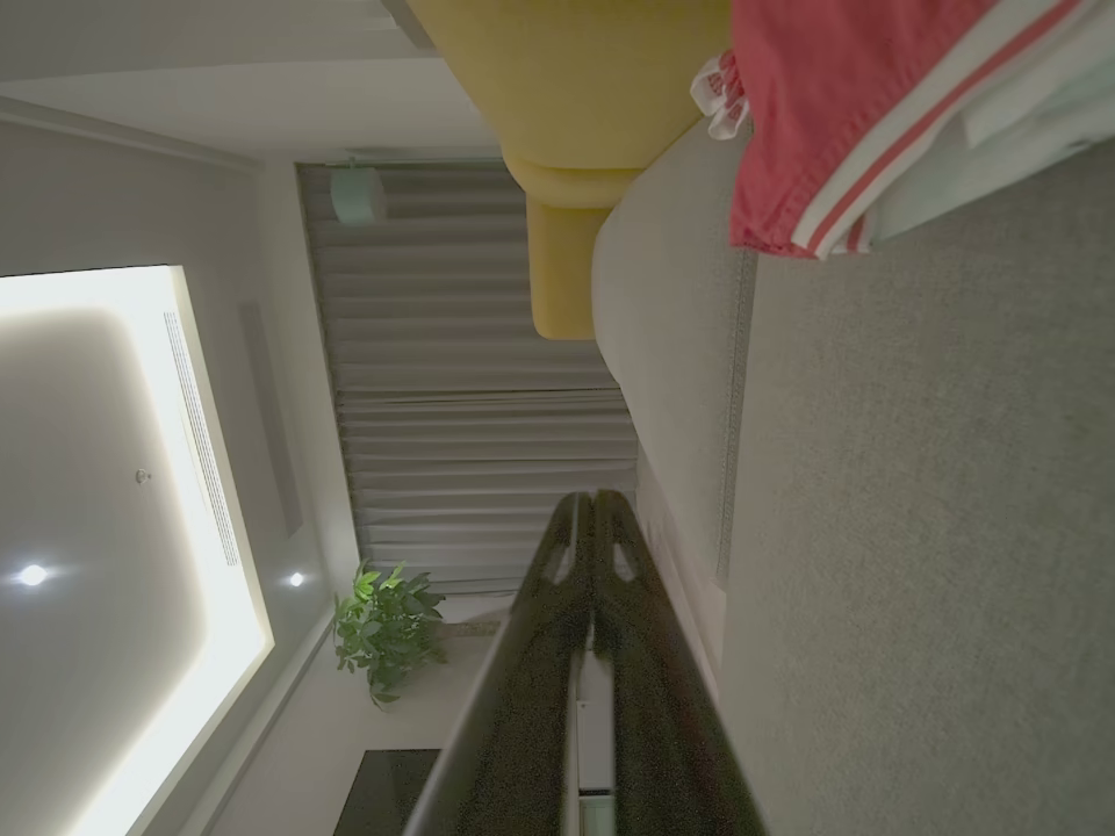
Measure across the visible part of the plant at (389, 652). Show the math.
Actual size: about 72.8 cm
Edges: (388, 579), (390, 702)
Apparent size = sqrt((390 - 388)^2 + (702 - 579)^2) = 123 px
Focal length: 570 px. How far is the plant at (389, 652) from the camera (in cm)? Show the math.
Distance = focal length * actual size / apparent size = 570 * 72.8 / 123 = 337.4 cm
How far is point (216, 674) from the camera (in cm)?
319.3
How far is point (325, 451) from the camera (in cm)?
384.5
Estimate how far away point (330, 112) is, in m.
2.104
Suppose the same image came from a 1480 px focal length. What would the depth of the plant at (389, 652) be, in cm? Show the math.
Distance = focal length * actual size / apparent size = 1480 * 72.8 / 123 = 876.0 cm
